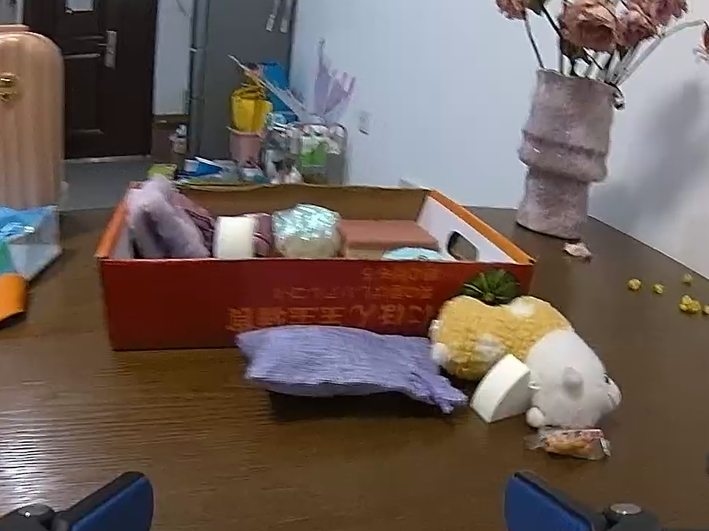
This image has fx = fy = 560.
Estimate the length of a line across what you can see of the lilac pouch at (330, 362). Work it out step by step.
True size ~ 13.3 cm
Endpoints: (242, 352), (442, 375)
Size in pixels = sqrt((442 - 242)**2 + (375 - 352)**2) = 201 px
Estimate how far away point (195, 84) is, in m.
2.845
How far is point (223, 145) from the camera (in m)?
3.045
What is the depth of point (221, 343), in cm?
40.2
